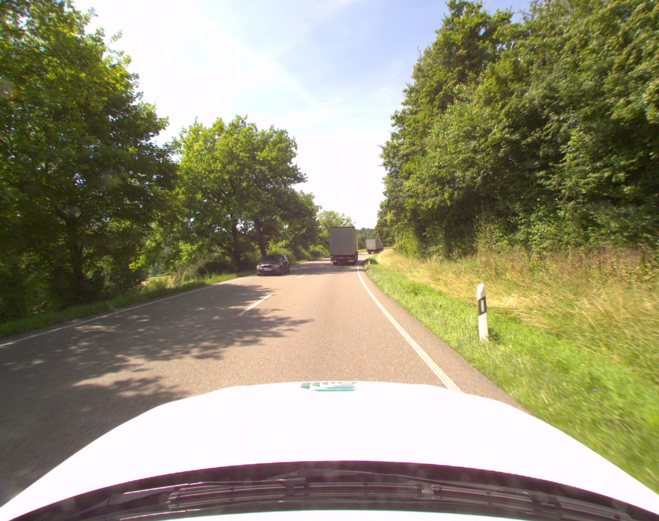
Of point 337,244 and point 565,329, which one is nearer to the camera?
point 565,329

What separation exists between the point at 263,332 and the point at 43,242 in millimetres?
9394

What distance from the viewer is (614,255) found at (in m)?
7.92

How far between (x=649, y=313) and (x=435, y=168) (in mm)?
13112

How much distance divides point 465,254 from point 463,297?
8.40 meters

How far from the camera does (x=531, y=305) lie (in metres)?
7.24

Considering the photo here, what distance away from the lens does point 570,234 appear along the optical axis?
32.0 feet

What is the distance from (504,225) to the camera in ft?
46.1

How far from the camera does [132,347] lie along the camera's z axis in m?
5.77

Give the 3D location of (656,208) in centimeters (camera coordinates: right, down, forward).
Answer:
(685, -108, 737)

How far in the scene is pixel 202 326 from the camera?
7262mm

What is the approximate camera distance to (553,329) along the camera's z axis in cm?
617

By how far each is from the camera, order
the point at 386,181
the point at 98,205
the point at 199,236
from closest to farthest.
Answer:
the point at 98,205 < the point at 386,181 < the point at 199,236

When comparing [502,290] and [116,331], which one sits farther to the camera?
[502,290]

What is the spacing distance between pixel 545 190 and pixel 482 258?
413cm

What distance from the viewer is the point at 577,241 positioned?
972 cm

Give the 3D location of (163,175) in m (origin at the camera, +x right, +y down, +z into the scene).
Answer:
(-7.14, -3.59, 14.67)

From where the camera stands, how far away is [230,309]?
9.50 metres

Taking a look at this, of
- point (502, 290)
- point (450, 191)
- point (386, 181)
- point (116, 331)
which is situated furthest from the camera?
point (386, 181)

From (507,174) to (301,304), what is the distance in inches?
334

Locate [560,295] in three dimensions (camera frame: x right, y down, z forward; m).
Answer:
(4.00, 0.60, 6.12)

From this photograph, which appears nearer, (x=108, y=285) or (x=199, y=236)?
(x=108, y=285)

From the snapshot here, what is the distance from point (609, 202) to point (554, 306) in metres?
3.86
